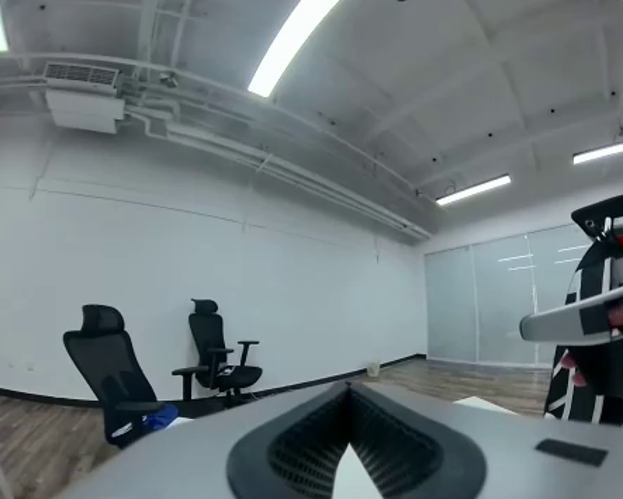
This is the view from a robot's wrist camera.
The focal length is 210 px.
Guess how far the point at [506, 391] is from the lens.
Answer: 1.625 metres
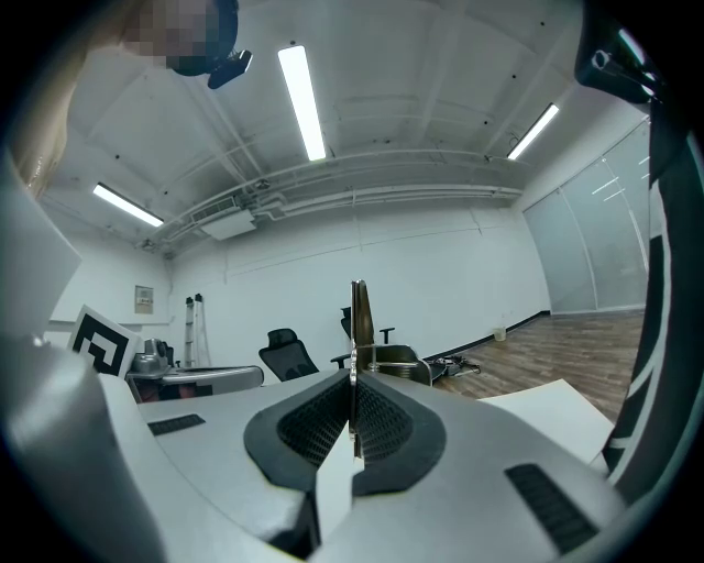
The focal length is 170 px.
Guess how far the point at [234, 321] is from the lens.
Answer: 2.460 metres
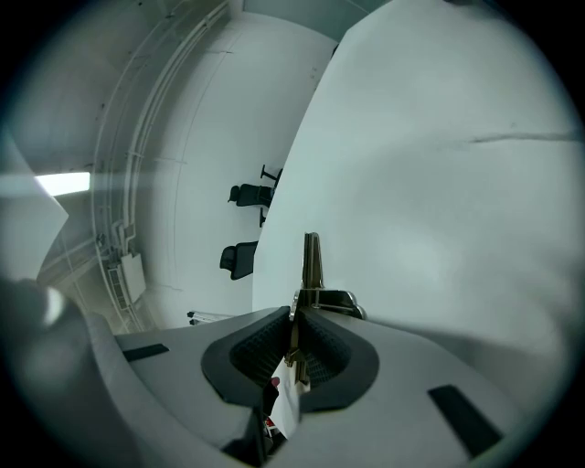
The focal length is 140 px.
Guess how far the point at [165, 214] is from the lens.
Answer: 1.908 metres
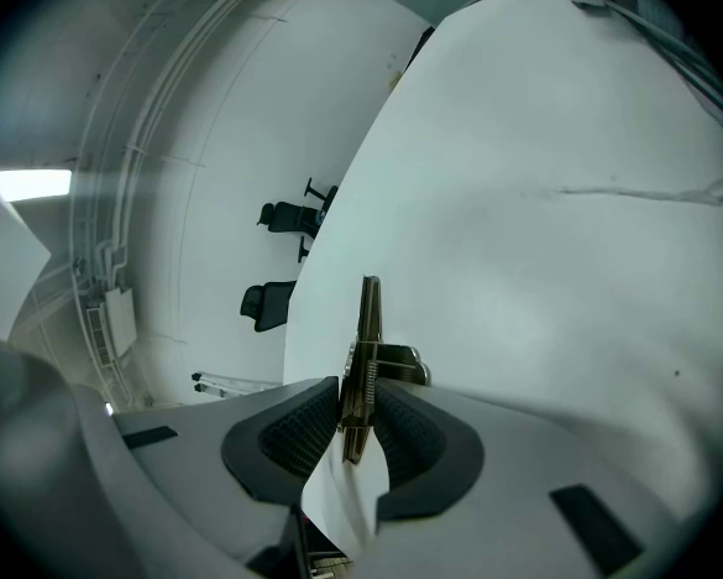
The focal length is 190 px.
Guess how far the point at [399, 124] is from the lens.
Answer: 0.224 metres
